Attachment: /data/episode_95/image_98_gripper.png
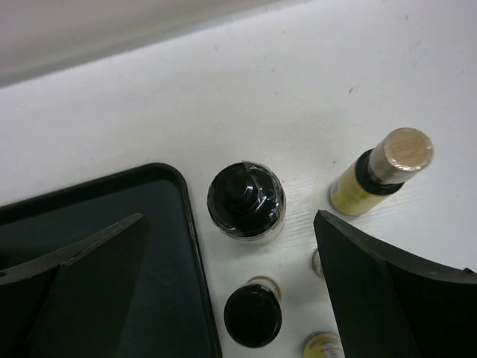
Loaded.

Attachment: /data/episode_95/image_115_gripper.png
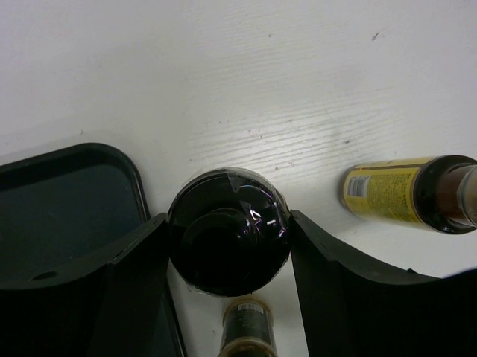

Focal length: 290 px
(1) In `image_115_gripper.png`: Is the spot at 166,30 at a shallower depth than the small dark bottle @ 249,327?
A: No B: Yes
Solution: A
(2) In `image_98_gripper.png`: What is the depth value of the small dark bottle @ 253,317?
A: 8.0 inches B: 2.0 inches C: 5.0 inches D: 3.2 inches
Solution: A
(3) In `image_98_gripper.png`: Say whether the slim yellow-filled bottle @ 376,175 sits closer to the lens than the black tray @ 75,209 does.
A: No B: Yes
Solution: B
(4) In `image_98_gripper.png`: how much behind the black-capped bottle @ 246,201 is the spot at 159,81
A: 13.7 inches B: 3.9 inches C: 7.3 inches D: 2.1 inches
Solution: C
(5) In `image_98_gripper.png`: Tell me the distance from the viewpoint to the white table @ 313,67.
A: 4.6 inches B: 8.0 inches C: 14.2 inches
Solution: C
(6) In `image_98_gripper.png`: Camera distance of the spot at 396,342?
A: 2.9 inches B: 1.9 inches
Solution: A
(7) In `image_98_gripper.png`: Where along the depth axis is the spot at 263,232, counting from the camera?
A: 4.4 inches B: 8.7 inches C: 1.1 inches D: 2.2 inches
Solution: B
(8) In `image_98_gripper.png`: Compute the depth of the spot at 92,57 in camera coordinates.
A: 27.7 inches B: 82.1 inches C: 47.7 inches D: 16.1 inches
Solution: D
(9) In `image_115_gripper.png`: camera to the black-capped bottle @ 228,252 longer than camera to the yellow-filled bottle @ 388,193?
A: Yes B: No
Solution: B
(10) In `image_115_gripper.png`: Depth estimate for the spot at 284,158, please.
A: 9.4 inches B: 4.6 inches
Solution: A
